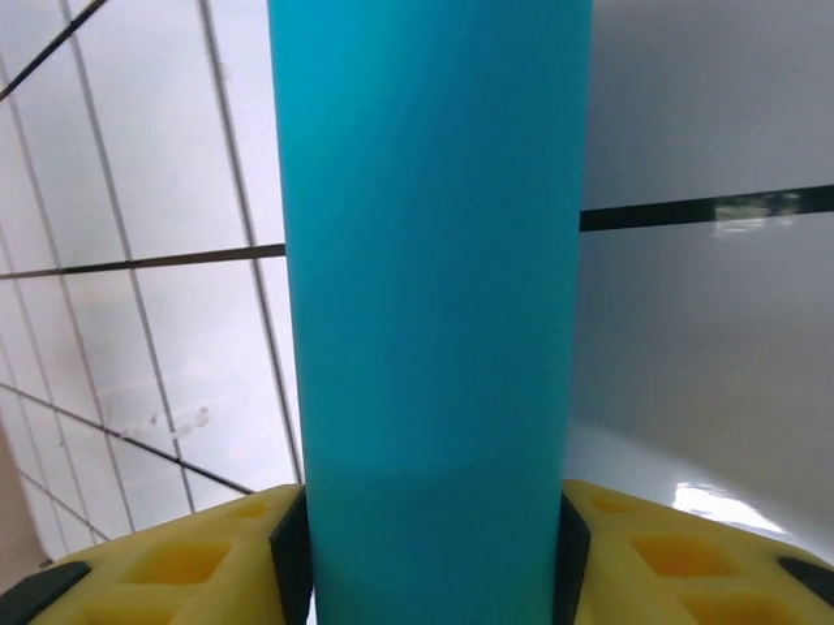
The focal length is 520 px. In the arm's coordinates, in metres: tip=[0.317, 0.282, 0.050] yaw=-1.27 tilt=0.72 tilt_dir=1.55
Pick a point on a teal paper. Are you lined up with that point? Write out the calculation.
Teal paper: pixel (433, 113)
Spot straight below the gripper: (428, 507)
Error right in the image ≈ 0.013 m
Error up in the image ≈ 0.065 m
Image right, in the arm's axes = (cos(yaw), sin(yaw)) = (cos(-1.27), sin(-1.27)) = (0.296, -0.955)
Image up, in the arm's axes = (-sin(yaw), cos(yaw)) = (0.955, 0.296)
Move = error right · image right + error up · image up = 0.013 · (0.296, -0.955) + 0.065 · (0.955, 0.296) = (0.066, 0.007) m
Goal = tip + move = (0.317, 0.282) + (0.066, 0.007) = (0.383, 0.289) m
Length of the move = √(0.066² + 0.007²) = 0.066 m
Lined up (within 0.02 m)? 0.066 ≥ 0.02, so no
